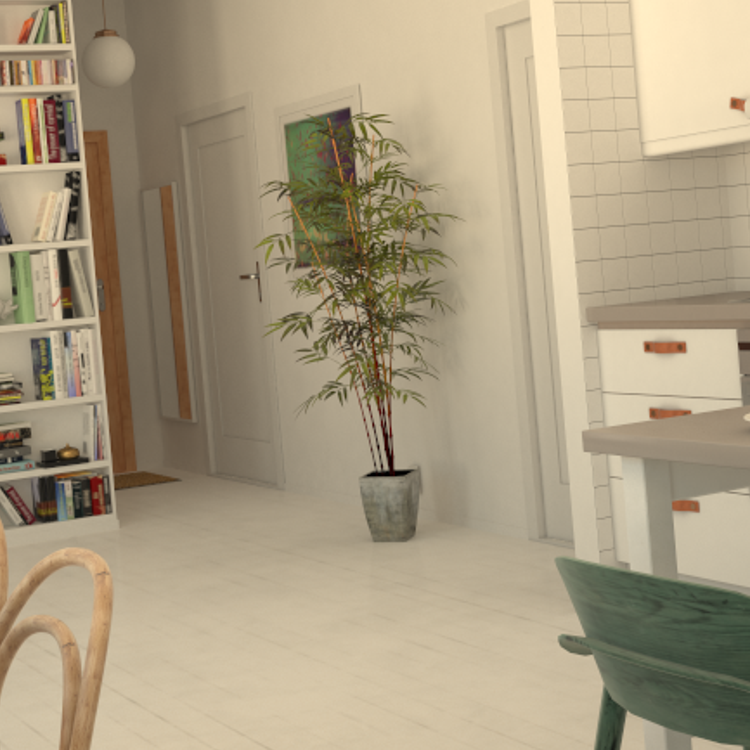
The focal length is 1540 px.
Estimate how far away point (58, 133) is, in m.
7.08
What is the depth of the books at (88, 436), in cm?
714.0
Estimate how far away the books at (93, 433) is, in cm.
711.8
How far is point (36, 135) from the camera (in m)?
7.04
